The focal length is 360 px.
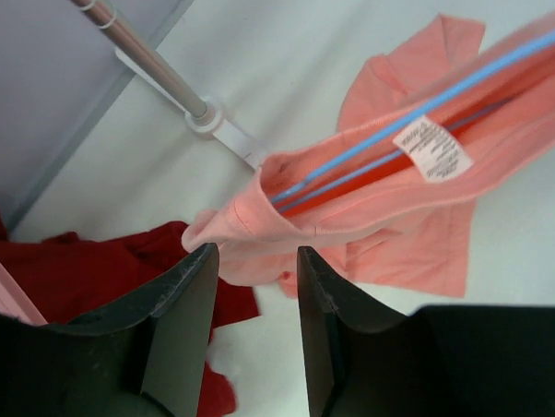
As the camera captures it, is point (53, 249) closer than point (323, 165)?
No

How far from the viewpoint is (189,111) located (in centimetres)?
47.3

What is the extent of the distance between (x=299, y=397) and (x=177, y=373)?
431mm

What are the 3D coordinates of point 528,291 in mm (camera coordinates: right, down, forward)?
(312, 104, 450)

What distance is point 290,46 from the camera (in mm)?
538

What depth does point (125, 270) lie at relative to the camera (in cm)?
45.5

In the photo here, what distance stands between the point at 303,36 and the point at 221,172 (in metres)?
0.24

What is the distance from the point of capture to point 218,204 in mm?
518

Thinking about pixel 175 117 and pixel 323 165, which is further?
pixel 175 117

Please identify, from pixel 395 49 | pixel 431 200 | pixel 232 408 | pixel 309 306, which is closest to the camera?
pixel 309 306

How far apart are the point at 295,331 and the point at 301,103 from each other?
318 millimetres

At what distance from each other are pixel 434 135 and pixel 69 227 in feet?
1.77

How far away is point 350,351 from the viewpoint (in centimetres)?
5.5

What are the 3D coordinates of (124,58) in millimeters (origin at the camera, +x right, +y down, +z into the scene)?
(-235, -231, 546)

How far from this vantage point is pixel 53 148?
0.56 metres

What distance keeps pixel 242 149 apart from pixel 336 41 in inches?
8.38

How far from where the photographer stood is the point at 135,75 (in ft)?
1.86

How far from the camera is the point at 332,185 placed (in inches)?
7.79

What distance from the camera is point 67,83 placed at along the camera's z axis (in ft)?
1.70

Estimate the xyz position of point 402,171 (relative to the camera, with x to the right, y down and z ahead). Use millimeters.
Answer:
(68, -20, 197)

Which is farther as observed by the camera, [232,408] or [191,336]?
[232,408]

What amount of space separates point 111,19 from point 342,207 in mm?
246

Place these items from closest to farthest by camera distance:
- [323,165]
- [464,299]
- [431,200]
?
[431,200]
[323,165]
[464,299]
